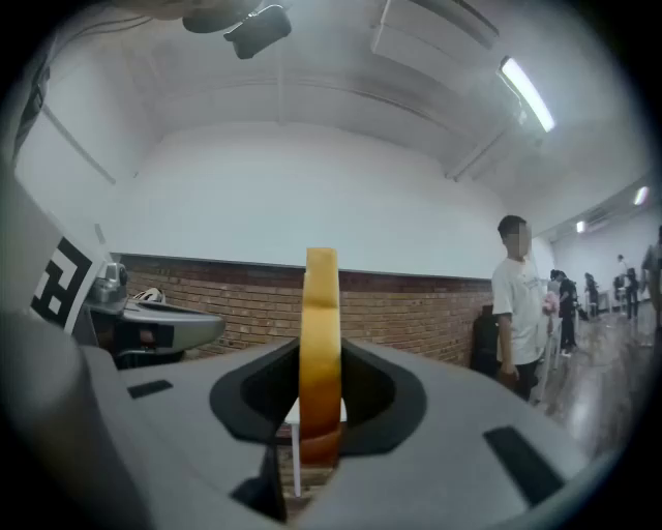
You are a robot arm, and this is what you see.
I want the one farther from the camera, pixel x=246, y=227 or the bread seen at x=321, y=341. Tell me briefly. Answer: Of pixel x=246, y=227 and the bread seen at x=321, y=341, the one sitting further away is pixel x=246, y=227.
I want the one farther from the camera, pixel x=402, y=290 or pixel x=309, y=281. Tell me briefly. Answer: Of pixel x=402, y=290 and pixel x=309, y=281, the one sitting further away is pixel x=402, y=290.
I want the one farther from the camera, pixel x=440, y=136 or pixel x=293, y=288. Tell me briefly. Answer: Of pixel x=440, y=136 and pixel x=293, y=288, the one sitting further away is pixel x=440, y=136.
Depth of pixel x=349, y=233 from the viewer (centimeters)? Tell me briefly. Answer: The z-distance from the camera to pixel x=349, y=233 is 113.0 centimeters.
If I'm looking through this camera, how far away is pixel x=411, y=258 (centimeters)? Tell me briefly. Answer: Looking through the camera, pixel x=411, y=258 is about 117.4 centimeters away.
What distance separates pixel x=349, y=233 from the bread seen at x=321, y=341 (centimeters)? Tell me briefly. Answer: The distance from pixel x=349, y=233 to the bread seen at x=321, y=341 is 108.4 centimeters.
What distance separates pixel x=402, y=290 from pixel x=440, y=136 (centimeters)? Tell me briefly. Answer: The real-world distance between pixel x=402, y=290 and pixel x=440, y=136 is approximately 205.3 centimeters.
